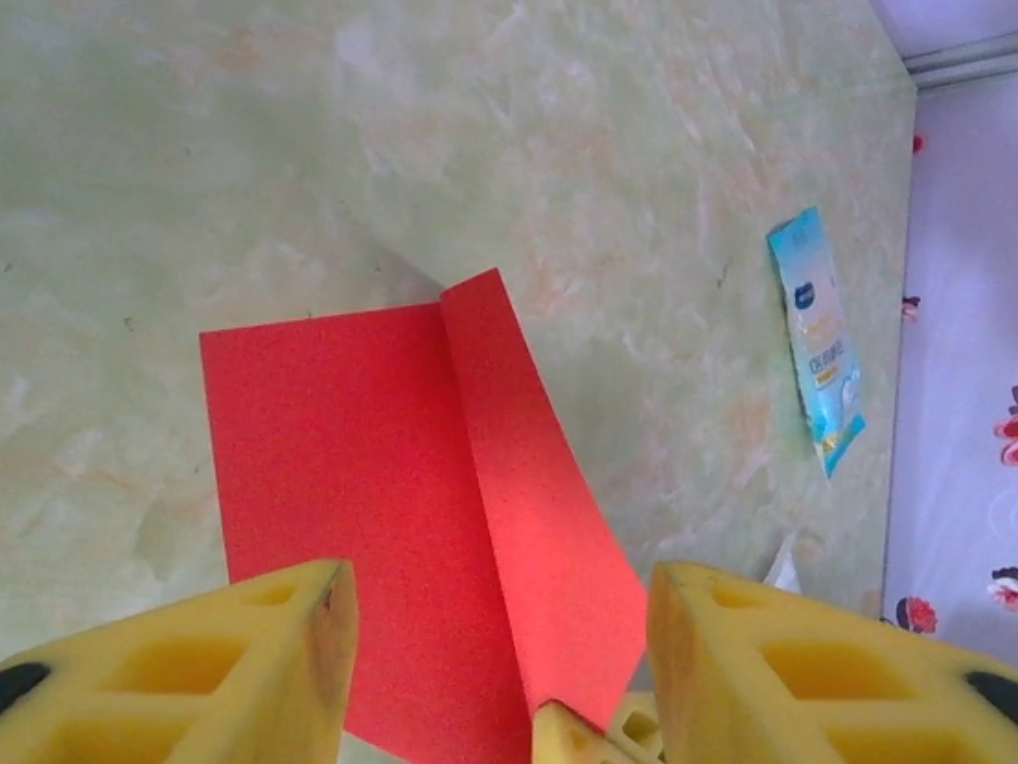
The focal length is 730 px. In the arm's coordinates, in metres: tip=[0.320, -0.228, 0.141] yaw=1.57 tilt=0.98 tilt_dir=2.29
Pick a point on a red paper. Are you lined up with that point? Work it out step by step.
Red paper: pixel (365, 475)
Going straight down, the gripper lands at: (125, 461)
Error right in the image ≈ 0.073 m
Error up in the image ≈ -0.010 m
Image right, in the arm's axes = (cos(yaw), sin(yaw)) = (cos(1.57), sin(1.57)) = (0.001, 1.000)
Image up, in the arm's axes = (-sin(yaw), cos(yaw)) = (-1.000, 0.001)
Move = error right × image right + error up × image up = 0.073 × (0.001, 1.000) + (-0.010) × (-1.000, 0.001) = (0.010, 0.073) m
Target = tip + move = (0.320, -0.228) + (0.010, 0.073) = (0.330, -0.155) m
Length of the move = √(0.010² + 0.073²) = 0.074 m
Lined up (within 0.02 m)? 0.074 ≥ 0.02, so no
